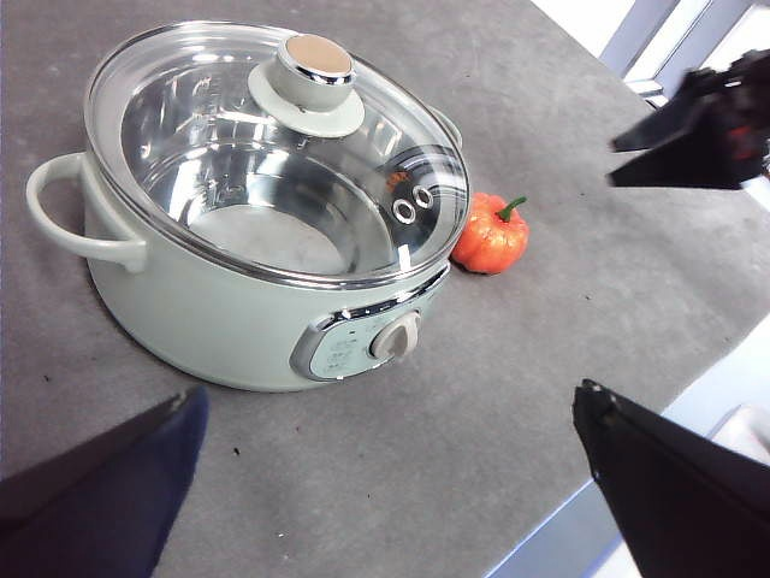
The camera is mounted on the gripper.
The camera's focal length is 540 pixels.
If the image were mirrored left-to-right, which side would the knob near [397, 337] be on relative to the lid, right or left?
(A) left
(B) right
A
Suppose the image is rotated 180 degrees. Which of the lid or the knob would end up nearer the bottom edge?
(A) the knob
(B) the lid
B
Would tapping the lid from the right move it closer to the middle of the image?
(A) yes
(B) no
B
